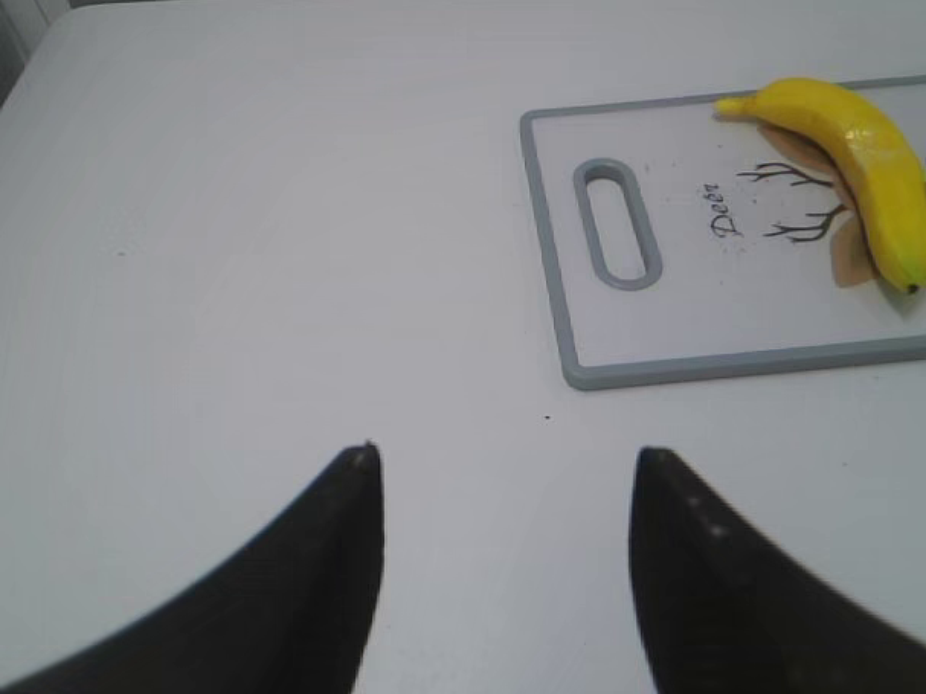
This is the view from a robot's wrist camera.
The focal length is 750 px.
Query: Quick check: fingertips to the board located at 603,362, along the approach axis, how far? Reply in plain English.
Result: Something like 25.8 cm.
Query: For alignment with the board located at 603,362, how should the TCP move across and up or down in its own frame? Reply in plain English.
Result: The gripper should go 5.5 cm right and 9.3 cm down.
